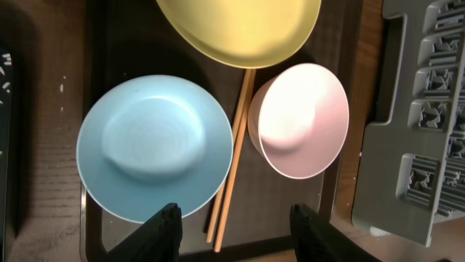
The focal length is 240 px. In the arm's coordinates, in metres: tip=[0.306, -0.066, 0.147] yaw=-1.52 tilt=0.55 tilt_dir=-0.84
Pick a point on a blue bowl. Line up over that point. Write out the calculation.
Blue bowl: pixel (154, 151)
Going straight down, the gripper lands at: (166, 148)
Gap right in the picture ≈ -0.011 m
Gap up in the picture ≈ -0.002 m
Picture right, in the arm's axes = (cos(yaw), sin(yaw)) = (cos(-1.52), sin(-1.52)) = (0.051, -0.999)
Picture up, in the arm's axes = (-sin(yaw), cos(yaw)) = (0.999, 0.051)
Move = gap right * picture right + gap up * picture up = -0.011 * (0.051, -0.999) + (-0.002) * (0.999, 0.051) = (-0.003, 0.011) m
Goal = tip + move = (0.306, -0.066) + (-0.003, 0.011) = (0.303, -0.055) m
Distance to move = sqrt((-0.003)^2 + 0.011^2) = 0.011 m
Lined up before moving (within 0.02 m)? 0.011 < 0.02, so yes
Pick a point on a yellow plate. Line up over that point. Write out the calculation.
Yellow plate: pixel (249, 33)
Going straight down, the gripper lands at: (166, 148)
Gap right in the picture ≈ 0.085 m
Gap up in the picture ≈ 0.118 m
Picture right, in the arm's axes = (cos(yaw), sin(yaw)) = (cos(-1.52), sin(-1.52)) = (0.051, -0.999)
Picture up, in the arm's axes = (-sin(yaw), cos(yaw)) = (0.999, 0.051)
Move = gap right * picture right + gap up * picture up = 0.085 * (0.051, -0.999) + 0.118 * (0.999, 0.051) = (0.122, -0.079) m
Goal = tip + move = (0.306, -0.066) + (0.122, -0.079) = (0.428, -0.145) m
Distance to move = sqrt(0.122^2 + (-0.079)^2) = 0.145 m
Lined up before moving (within 0.02 m)? 0.145 >= 0.02, so no
